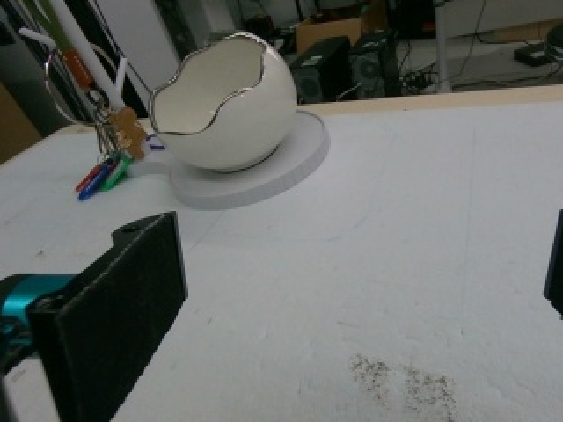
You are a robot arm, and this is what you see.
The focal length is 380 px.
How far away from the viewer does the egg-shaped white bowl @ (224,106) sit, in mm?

293 millimetres

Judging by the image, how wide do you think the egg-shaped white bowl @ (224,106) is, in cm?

12.3 centimetres

